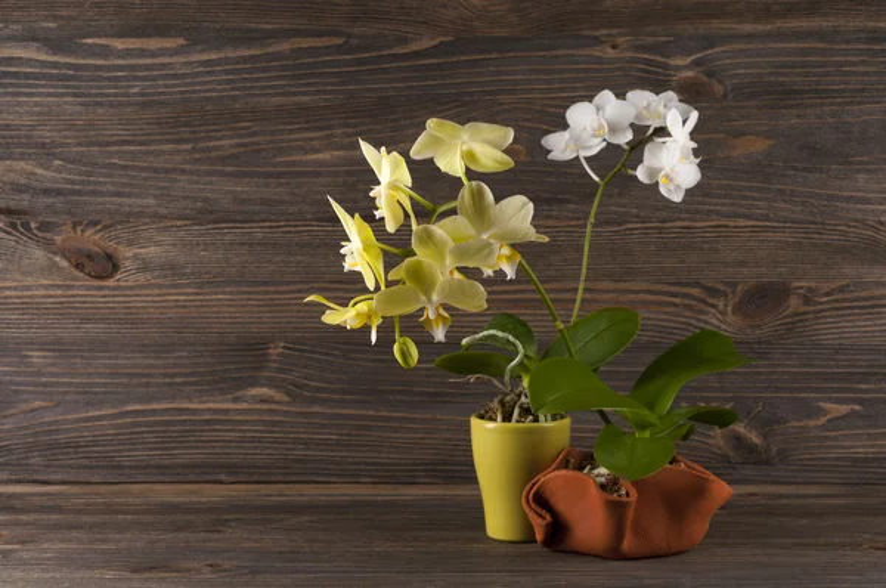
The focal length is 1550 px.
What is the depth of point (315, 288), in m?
1.465
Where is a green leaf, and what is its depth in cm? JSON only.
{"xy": [581, 392], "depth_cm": 114.1}
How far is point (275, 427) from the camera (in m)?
1.480
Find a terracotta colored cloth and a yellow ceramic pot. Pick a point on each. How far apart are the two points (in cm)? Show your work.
Terracotta colored cloth: pixel (623, 519), depth ≈ 116.0 cm
Yellow ceramic pot: pixel (513, 469), depth ≈ 121.3 cm
Gap in the image plane ≈ 8.7 cm
Depth gap = 121.3 - 116.0 = 5.3 cm
Straight-line distance = √(gap in the image plane² + depth gap²) = √(8.7² + 5.3²) = 10.2 cm
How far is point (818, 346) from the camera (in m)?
1.465
